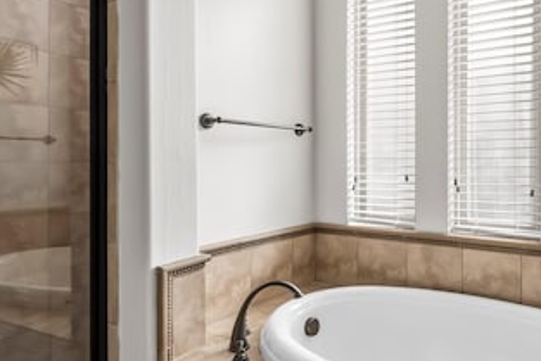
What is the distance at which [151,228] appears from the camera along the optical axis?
161 cm

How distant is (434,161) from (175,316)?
1.25m

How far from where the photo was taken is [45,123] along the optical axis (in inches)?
64.8

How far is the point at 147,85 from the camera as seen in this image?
1.59 meters

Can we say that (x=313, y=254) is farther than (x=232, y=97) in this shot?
Yes

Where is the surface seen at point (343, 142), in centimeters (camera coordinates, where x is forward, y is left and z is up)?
(245, -39, 20)

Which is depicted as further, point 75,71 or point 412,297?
point 412,297

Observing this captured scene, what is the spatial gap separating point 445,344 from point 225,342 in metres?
0.87

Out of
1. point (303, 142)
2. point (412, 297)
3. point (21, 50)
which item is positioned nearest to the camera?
point (21, 50)

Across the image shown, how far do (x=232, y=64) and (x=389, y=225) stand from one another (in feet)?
3.52

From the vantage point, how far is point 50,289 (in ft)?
5.58

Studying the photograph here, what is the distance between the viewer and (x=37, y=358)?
169cm

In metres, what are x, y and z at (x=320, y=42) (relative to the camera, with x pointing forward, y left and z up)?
(2.50, -0.28, 0.75)

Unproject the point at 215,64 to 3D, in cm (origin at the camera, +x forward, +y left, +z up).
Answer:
(206, 21, 49)

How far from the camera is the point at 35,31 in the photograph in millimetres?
1605

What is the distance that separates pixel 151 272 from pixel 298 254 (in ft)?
3.27

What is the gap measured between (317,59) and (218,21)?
2.13 feet

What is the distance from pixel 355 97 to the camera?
2.42 m

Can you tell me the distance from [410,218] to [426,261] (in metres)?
0.23

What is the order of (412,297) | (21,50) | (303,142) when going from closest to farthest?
(21,50) → (412,297) → (303,142)

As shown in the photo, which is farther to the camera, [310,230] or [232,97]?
[310,230]

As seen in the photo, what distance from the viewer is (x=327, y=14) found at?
2461 mm

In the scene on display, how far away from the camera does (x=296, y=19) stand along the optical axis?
7.95ft
